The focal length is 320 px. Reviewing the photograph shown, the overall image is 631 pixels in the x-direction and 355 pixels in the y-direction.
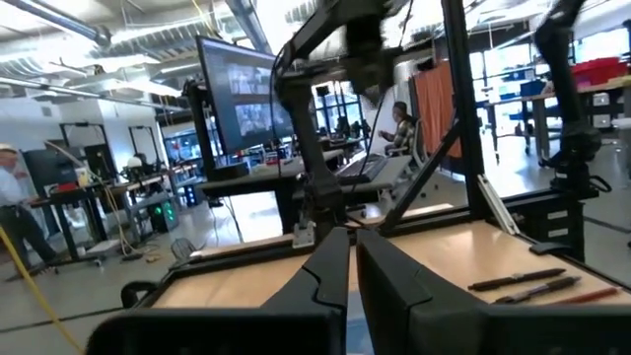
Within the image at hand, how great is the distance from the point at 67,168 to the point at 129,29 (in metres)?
1.923

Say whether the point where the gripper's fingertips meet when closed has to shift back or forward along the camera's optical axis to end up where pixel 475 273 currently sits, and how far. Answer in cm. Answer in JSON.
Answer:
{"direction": "forward", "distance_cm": 40.9}

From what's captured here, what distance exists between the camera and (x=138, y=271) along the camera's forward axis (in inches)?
133.75

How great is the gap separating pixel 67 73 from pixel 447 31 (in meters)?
5.688

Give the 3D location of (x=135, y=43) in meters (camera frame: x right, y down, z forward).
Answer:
(-2.447, -1.836, 4.238)

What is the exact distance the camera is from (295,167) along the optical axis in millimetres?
1307

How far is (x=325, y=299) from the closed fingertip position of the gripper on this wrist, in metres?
0.050

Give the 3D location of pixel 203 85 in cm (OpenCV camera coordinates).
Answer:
(-44.5, -37.1, 123.4)

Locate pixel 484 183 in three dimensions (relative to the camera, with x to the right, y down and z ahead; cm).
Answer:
(37.1, 0.7, 71.0)

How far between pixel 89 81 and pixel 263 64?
457.3cm

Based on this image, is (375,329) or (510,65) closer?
(375,329)

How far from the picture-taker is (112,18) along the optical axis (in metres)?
3.915

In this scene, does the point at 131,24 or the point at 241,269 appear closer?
the point at 241,269

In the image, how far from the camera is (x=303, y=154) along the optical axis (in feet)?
2.403

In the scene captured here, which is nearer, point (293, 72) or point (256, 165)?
point (293, 72)

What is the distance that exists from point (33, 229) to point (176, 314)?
5.117 m

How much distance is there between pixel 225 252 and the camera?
0.828 metres

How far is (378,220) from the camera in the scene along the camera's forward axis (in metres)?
0.808

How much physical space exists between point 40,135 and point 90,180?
4.163 ft

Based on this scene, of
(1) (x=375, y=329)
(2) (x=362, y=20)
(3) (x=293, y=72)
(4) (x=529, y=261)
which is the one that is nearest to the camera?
(1) (x=375, y=329)

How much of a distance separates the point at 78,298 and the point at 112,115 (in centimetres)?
286.3

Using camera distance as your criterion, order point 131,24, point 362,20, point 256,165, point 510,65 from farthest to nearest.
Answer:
point 510,65, point 131,24, point 256,165, point 362,20

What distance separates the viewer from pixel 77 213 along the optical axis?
4.088 m

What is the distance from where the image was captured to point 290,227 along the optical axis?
4.082 feet

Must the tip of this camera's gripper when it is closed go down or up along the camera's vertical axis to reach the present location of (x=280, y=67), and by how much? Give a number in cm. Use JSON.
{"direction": "up", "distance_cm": 26.3}

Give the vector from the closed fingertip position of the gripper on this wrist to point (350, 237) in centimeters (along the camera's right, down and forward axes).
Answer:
(6.4, 11.0, 62.5)

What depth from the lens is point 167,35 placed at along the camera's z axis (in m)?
4.215
